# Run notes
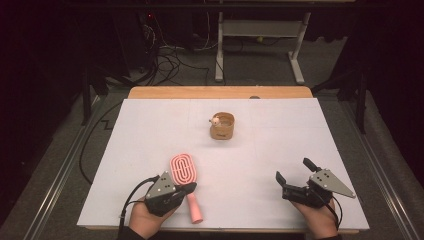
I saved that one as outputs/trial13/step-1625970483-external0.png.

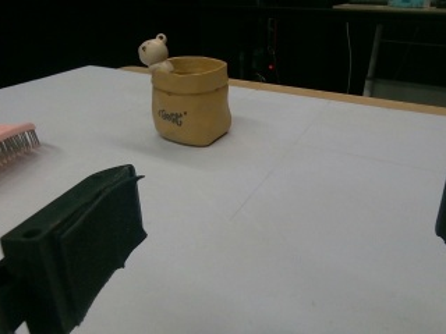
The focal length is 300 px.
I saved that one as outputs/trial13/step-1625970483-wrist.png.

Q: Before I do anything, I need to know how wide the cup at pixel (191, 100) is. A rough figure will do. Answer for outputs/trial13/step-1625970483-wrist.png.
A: about 8 centimeters
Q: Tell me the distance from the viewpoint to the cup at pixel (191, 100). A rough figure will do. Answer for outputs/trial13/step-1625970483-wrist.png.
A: about 29 centimeters
